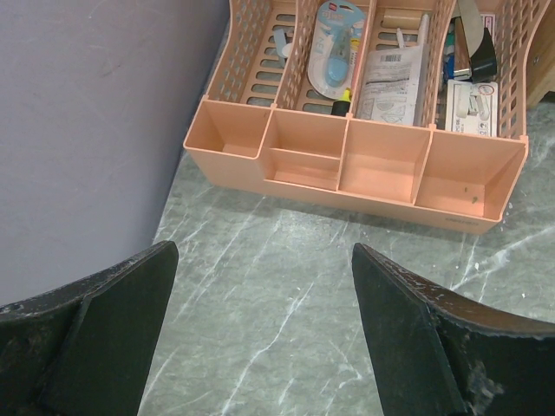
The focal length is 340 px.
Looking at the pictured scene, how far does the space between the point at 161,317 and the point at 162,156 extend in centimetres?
34.1

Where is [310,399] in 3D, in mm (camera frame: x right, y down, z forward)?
(33, 184, 328)

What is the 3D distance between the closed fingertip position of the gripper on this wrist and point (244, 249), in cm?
25.0

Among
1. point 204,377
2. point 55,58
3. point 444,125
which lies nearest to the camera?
point 55,58

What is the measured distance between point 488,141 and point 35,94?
391 mm

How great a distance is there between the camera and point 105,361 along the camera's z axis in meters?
0.096

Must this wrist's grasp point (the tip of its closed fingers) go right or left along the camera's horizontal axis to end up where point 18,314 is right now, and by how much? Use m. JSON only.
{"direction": "left", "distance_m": 0.058}

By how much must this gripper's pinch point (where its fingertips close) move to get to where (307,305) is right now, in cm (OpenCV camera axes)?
(3.2, 8.3, 21.3)

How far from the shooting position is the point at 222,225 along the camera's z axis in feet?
1.345

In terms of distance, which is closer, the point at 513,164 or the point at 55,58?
the point at 55,58

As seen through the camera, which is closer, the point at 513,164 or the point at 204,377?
the point at 513,164

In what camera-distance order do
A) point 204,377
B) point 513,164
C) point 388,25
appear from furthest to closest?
point 388,25 > point 204,377 > point 513,164

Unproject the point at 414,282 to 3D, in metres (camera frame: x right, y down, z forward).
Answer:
(0.038, 0.020, 0.093)

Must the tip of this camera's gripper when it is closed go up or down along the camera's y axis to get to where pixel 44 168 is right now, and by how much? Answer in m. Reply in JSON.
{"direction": "up", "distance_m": 0.054}

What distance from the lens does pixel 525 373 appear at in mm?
43

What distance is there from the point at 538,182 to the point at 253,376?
1.236 feet

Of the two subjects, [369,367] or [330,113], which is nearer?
[369,367]

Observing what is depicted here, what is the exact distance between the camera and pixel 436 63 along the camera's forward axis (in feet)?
1.207

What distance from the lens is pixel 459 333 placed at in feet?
0.178

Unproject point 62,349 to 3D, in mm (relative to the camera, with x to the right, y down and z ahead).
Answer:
(-50, 33, 79)

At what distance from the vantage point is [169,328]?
1.225 ft

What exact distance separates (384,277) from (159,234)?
365 mm

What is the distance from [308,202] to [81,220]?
0.241m

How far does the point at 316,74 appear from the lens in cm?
44.1

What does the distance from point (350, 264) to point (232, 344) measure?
0.499 feet

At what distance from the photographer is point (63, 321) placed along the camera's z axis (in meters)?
0.079

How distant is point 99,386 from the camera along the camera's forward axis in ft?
0.306
